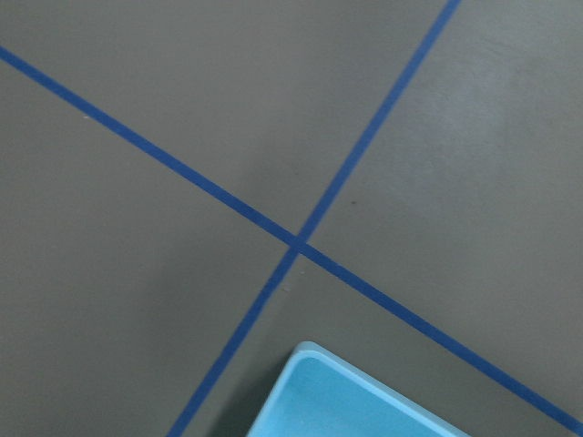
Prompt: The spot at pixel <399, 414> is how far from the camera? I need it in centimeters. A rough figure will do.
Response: It's 34 cm away.

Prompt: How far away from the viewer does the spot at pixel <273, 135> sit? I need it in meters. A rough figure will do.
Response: About 0.37 m.

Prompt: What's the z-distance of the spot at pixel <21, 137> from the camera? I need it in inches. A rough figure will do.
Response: About 15 in.

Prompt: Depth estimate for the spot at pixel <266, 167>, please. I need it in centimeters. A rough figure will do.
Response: Estimated at 37 cm.

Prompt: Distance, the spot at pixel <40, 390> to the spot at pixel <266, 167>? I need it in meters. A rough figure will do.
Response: 0.27 m

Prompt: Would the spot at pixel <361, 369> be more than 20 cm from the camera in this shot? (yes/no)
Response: yes

